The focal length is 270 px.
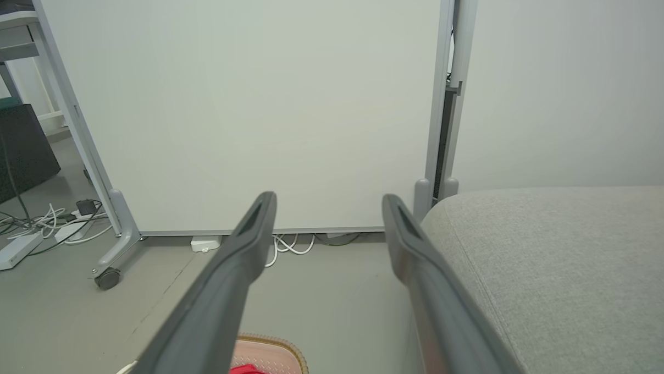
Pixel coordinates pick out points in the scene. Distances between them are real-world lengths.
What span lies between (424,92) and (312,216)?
47.5 centimetres

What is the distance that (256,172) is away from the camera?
0.787 metres

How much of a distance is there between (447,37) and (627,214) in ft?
1.586

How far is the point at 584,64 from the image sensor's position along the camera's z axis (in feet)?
1.986

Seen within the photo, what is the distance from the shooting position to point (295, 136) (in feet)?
2.400

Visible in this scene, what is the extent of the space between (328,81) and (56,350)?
938mm

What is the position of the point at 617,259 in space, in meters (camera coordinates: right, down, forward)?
(0.309, 0.078, 0.276)

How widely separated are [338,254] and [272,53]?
0.608m

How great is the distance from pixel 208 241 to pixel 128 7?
0.691 metres

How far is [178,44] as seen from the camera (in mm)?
642

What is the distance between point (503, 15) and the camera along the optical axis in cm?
57.7

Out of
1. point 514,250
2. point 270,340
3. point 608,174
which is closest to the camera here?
point 514,250

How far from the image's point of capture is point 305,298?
2.367 feet

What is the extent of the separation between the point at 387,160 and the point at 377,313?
400 mm

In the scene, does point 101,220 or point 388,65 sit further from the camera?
point 101,220

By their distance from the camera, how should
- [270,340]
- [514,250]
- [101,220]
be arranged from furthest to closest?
1. [101,220]
2. [270,340]
3. [514,250]

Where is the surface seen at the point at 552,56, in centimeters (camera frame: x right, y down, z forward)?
(51.1, -30.4, 60.5)

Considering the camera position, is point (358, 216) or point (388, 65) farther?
point (358, 216)

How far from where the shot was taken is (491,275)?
307 mm

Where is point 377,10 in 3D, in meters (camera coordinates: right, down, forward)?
(0.100, -0.392, 0.593)

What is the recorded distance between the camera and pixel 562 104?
2.134ft

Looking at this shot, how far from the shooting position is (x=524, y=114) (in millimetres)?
670
